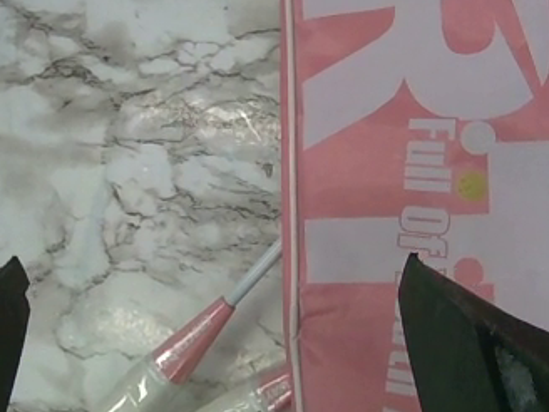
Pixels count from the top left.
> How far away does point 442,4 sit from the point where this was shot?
Its depth is about 26.8 centimeters.
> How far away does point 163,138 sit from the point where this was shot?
Its depth is about 35.7 centimeters.
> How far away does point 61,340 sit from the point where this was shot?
Its depth is about 37.8 centimeters.
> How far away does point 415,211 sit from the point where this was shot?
Its depth is about 27.0 centimeters.
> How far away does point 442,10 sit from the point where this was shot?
Its depth is about 26.8 centimeters.
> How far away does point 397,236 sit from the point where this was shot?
Its depth is about 27.3 centimeters.
